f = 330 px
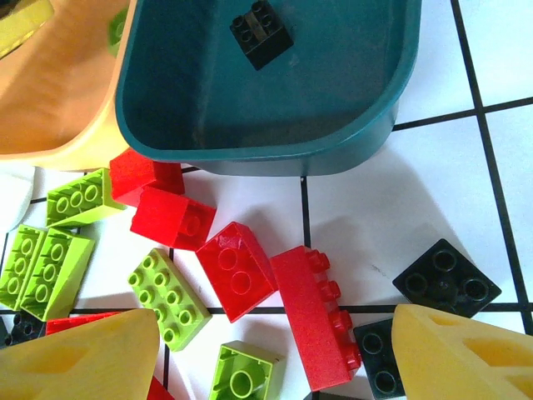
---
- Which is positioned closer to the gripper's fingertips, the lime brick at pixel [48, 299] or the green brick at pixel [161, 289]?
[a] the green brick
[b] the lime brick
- [a] the green brick
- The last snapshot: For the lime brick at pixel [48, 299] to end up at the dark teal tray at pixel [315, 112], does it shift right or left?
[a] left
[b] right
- [b] right
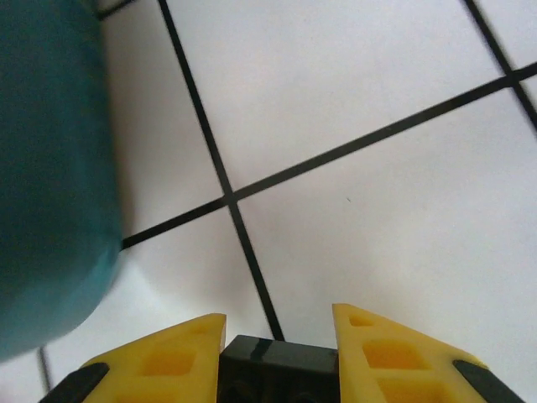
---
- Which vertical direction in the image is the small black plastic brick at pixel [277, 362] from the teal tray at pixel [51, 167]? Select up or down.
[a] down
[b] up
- [a] down
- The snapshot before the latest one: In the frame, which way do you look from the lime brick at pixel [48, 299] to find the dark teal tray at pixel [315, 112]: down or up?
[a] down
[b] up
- [b] up
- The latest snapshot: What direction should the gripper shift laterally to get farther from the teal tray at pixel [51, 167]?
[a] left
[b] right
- [b] right
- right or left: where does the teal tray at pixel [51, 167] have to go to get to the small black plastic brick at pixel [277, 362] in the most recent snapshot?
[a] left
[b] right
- [b] right
